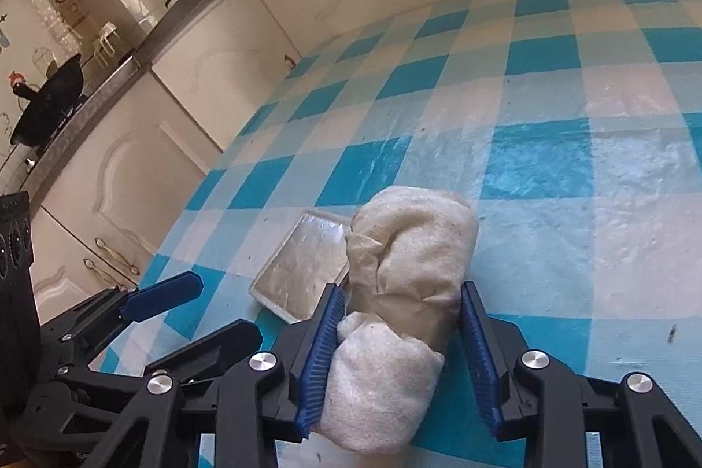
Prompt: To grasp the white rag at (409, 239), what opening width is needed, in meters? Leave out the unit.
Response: 0.034

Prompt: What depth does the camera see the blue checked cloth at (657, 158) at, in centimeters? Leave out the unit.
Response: 13.8

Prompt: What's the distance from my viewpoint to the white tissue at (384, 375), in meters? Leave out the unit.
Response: 0.093

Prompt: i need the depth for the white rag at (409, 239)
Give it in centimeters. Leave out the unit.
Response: 11.8

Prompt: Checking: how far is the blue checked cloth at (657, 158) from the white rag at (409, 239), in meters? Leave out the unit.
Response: 0.124

